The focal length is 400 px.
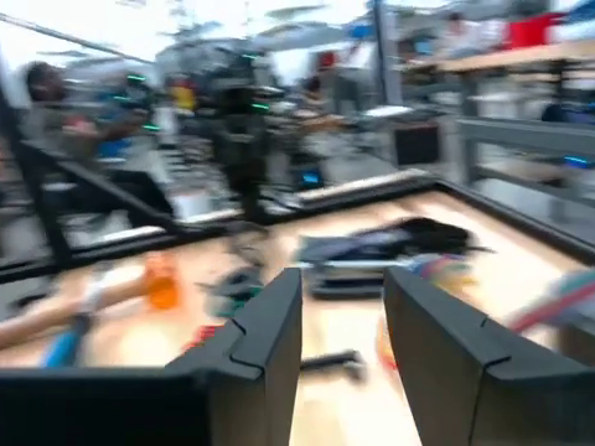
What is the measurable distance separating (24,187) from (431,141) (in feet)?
12.346

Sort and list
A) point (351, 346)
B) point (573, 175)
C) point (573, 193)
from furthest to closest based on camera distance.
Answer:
point (573, 175) > point (573, 193) > point (351, 346)

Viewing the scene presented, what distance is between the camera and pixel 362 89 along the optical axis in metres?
3.935

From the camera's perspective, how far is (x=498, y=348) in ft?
0.204

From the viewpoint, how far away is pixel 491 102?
2.027 meters

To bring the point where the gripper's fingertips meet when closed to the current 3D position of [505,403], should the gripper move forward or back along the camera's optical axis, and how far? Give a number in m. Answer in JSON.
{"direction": "back", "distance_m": 0.056}

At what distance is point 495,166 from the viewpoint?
2142 mm

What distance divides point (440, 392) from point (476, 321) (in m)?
0.015

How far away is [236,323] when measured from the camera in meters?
0.072

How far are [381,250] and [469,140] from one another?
1.847 metres

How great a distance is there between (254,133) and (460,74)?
1.807 metres

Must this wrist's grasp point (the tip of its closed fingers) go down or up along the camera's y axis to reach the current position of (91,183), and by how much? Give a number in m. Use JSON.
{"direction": "up", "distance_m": 0.091}

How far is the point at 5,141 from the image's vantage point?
66.3cm

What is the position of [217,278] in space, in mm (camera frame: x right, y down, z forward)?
(-116, 80, 585)

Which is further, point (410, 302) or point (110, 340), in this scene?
point (110, 340)

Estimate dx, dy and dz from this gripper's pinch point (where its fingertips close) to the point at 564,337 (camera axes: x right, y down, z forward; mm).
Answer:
(161, 56, 145)

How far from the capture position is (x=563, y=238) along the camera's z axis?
47.2 cm

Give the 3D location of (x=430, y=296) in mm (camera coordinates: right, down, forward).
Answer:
(28, 16, 84)

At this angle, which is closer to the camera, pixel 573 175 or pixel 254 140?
pixel 254 140

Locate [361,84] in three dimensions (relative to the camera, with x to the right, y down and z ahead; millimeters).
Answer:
(632, -1365, 3919)

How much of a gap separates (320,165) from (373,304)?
2826 millimetres

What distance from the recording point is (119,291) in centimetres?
54.5

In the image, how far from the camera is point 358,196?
2.627 ft

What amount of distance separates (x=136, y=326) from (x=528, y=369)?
0.501m

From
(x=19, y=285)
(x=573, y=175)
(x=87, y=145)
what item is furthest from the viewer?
(x=87, y=145)

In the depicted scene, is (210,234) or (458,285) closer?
(458,285)

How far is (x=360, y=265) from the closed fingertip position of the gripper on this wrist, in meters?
0.417
